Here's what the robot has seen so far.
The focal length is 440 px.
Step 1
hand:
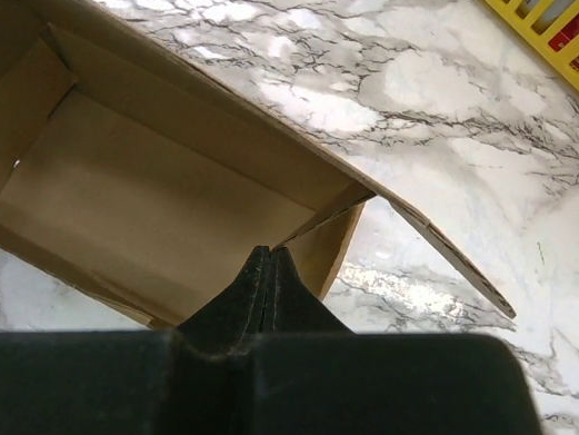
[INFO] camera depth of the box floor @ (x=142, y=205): 25.2 cm
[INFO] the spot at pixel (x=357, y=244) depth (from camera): 25.4 cm
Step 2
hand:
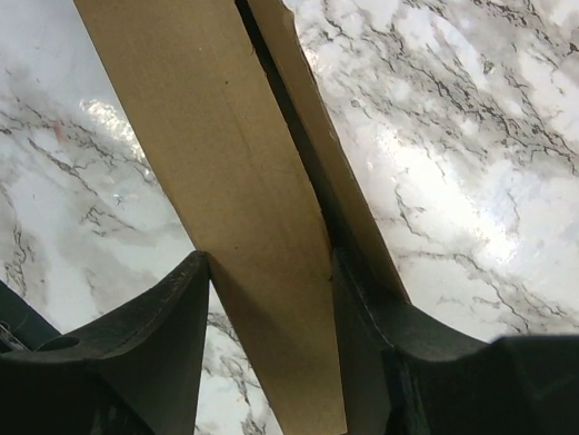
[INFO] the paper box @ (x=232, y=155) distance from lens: 14.2 cm
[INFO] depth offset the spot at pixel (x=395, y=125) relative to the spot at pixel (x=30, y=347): -3.8 cm
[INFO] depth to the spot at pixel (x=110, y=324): 8.6 cm
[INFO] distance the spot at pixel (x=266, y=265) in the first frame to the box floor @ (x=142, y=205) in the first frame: 14.9 cm
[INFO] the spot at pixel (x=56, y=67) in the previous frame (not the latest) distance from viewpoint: 23.7 cm
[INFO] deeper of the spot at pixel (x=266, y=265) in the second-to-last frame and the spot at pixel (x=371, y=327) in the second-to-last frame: The spot at pixel (x=371, y=327) in the second-to-last frame
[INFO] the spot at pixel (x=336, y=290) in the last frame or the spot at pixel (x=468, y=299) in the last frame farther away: The spot at pixel (x=468, y=299) in the last frame
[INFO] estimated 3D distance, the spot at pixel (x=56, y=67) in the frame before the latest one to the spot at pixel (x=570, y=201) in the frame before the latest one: 31.4 cm
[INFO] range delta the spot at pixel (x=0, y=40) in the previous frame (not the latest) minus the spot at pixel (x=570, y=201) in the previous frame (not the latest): -7.4 cm
